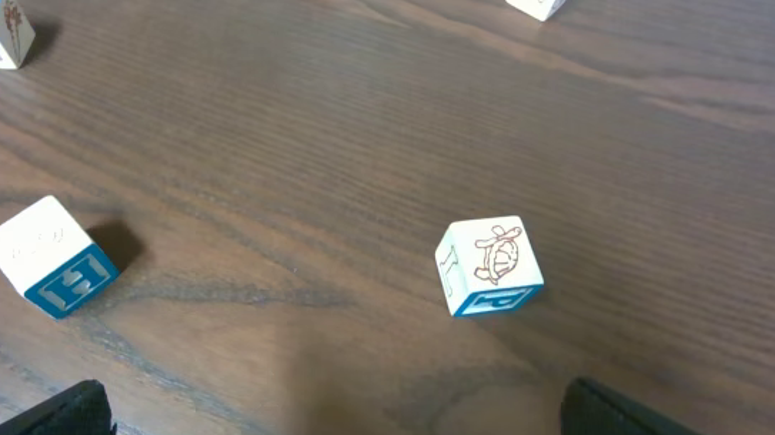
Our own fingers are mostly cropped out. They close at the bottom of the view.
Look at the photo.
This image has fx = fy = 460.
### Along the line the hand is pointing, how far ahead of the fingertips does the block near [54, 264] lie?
8 cm

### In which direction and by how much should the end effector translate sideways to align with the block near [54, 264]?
10 cm to the left

